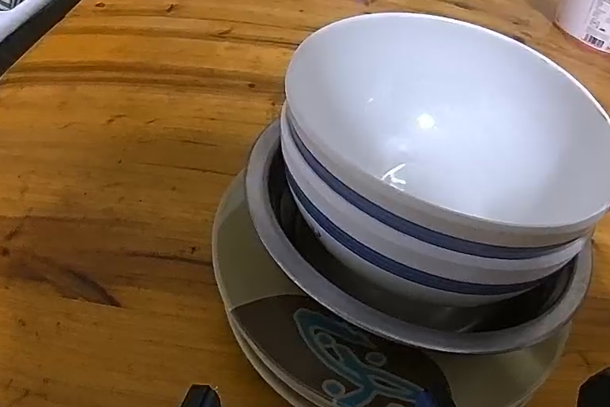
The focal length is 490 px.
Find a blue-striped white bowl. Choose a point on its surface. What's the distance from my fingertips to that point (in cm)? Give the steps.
Where the fingertips would meet: pixel (312, 400), depth ≈ 13.1 cm
Blue-striped white bowl: pixel (397, 250), depth ≈ 12.2 cm
Forward = object depth − fingertip depth = 12.2 − 13.1 = -0.9 cm
Right of the fingertips ≈ 2.2 cm
Down from the fingertips ≈ -4.1 cm
Distance = √(forward² + right² + down²) = √((-0.9)² + 2.2² + (-4.1)²) = 4.7 cm
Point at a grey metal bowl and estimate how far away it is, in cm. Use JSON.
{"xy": [286, 235], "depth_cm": 14.6}
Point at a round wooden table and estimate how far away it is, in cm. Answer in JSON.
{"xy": [65, 235], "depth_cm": 21.3}
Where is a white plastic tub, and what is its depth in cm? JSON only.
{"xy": [602, 5], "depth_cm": 41.7}
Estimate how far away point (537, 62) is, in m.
0.162
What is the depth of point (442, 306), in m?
0.137
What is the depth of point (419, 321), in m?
0.145
